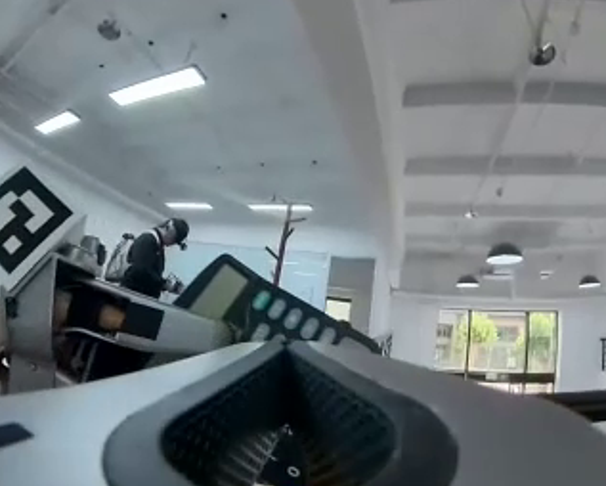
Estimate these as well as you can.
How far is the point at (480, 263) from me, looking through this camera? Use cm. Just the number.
656.6
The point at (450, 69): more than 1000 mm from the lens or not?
Yes
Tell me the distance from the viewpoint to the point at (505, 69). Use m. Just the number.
2.476
